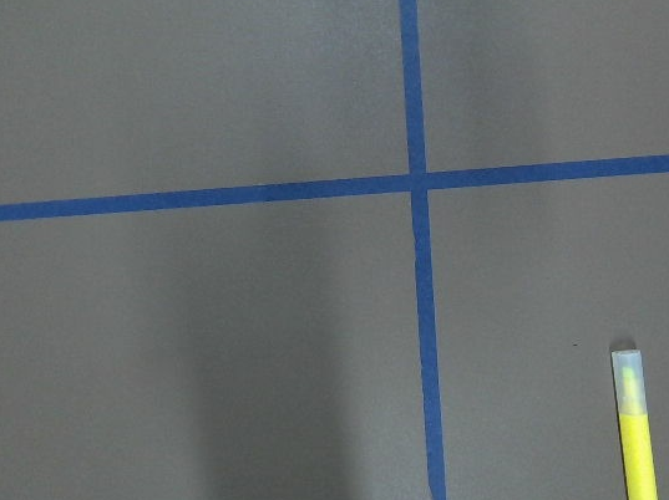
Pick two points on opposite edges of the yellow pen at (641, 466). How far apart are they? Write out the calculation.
Real size ≈ 1.8 cm
Edges: (623, 469), (655, 465)
Apparent size = √((655 - 623)² + (469 - 465)²) = 32 px
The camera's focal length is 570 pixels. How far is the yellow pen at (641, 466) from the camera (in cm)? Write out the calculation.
Distance = focal length · real size / apparent size = 570 · 1.8 / 32 = 32.1 cm
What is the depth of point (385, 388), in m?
0.34
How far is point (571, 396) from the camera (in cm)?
33.8
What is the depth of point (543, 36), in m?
0.33
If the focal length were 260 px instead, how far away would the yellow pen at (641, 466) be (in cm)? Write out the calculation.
Distance = focal length · real size / apparent size = 260 · 1.8 / 32 = 14.6 cm
